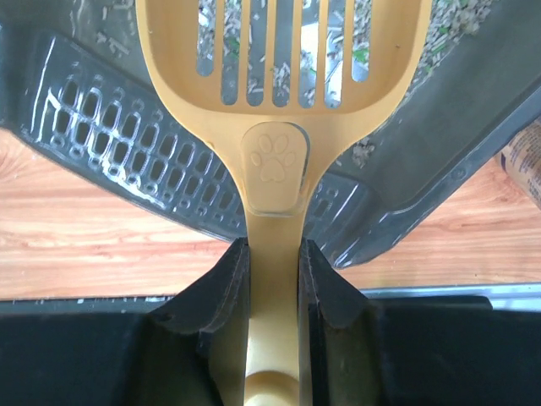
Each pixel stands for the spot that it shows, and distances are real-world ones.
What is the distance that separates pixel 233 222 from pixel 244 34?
4.45 inches

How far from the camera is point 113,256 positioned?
336 millimetres

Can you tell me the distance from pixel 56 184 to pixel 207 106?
22.8 cm

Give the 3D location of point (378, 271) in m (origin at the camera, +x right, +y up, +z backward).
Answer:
(0.099, -0.063, -0.331)

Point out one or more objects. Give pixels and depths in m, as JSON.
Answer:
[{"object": "yellow slotted scoop", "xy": [276, 161], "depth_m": 0.119}, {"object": "tray", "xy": [87, 127], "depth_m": 0.181}]

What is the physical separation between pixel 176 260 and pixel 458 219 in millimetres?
247

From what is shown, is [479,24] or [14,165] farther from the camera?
[14,165]

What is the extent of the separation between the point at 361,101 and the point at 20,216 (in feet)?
1.039

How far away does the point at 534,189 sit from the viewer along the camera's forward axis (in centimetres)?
21.2

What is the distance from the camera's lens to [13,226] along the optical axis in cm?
32.0

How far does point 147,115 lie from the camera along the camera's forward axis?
0.180m

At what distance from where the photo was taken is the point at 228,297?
0.088 metres

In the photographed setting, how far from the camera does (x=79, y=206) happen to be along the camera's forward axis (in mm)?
304

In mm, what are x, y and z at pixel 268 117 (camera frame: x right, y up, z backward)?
(-1, 28, -119)

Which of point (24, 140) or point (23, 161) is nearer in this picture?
point (24, 140)

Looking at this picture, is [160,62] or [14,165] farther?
[14,165]

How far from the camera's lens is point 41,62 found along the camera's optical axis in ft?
0.534

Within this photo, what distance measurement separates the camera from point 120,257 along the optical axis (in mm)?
337
